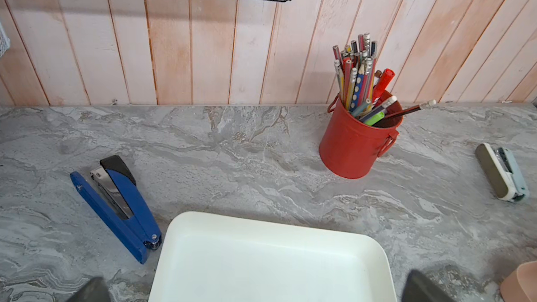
[request] The small grey stapler located at x=498, y=162 — how wide is it in reality?
[A] 0.079 meters [B] 0.053 meters [C] 0.035 meters [D] 0.118 meters
[reply] B
[request] For the small grey stapler located at x=498, y=162 and the white tray, which is farther from the camera?
[A] the small grey stapler [B] the white tray
[reply] A
[request] Give me the range from the camera to the blue stapler located at x=117, y=201.
[A] 0.982 meters [B] 0.614 meters [C] 0.384 meters [D] 0.240 meters
[reply] C
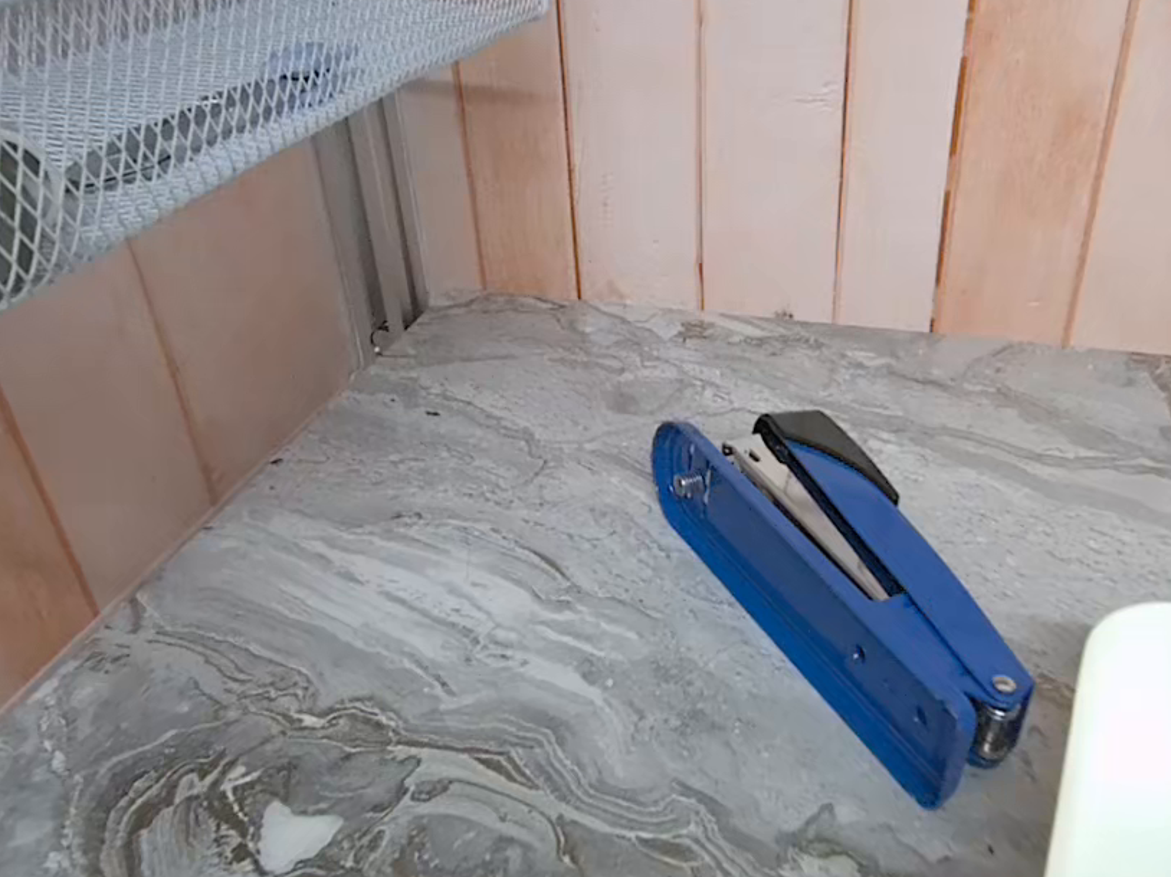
[request] The blue stapler — how wide is it in reality?
[A] 0.029 meters [B] 0.052 meters
[reply] B
[request] Give me the range from the camera to the blue stapler.
[A] 0.144 meters [B] 0.644 meters [C] 0.304 meters [D] 1.362 meters
[reply] C
